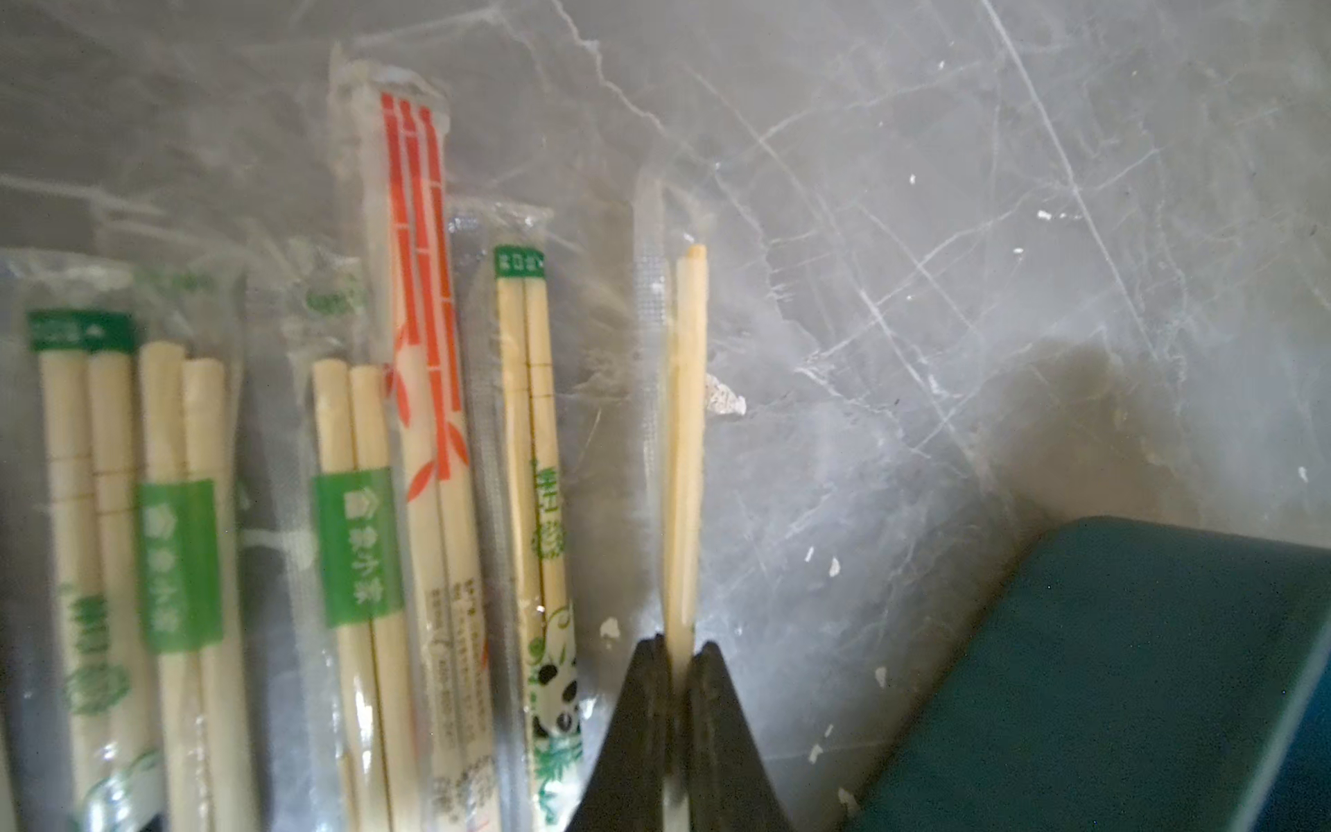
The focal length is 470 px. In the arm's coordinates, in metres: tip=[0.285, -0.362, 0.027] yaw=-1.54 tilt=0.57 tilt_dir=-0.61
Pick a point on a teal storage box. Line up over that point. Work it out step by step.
Teal storage box: pixel (1130, 703)
Where the gripper would land: (667, 668)
Error right in the image ≈ 0.101 m
Error up in the image ≈ -0.012 m
Image right, in the arm's axes = (cos(yaw), sin(yaw)) = (cos(-1.54), sin(-1.54)) = (0.031, -1.000)
Image up, in the arm's axes = (-sin(yaw), cos(yaw)) = (1.000, 0.031)
Move = error right · image right + error up · image up = 0.101 · (0.031, -1.000) + (-0.012) · (1.000, 0.031) = (-0.009, -0.101) m
Goal = tip + move = (0.285, -0.362) + (-0.009, -0.101) = (0.276, -0.463) m
Distance to move = √((-0.009)² + (-0.101)²) = 0.101 m
Lined up to begin with (within 0.02 m)? 0.101 ≥ 0.02, so no
